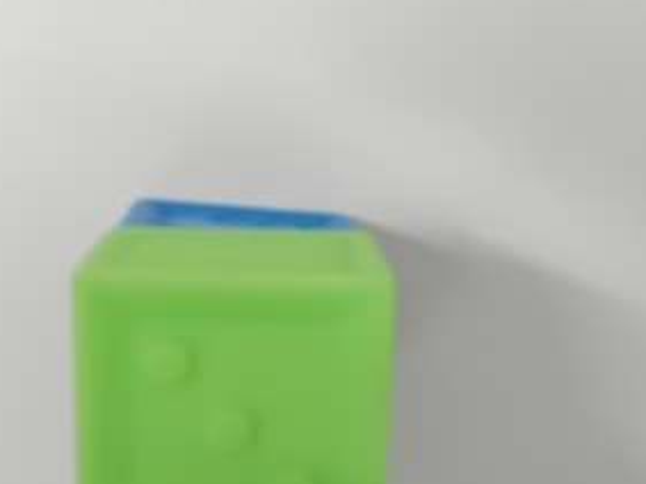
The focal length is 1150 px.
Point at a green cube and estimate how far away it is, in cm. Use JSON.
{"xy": [231, 323], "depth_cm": 18.9}
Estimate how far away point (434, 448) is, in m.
0.30
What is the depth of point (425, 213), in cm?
28.8
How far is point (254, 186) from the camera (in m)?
0.29
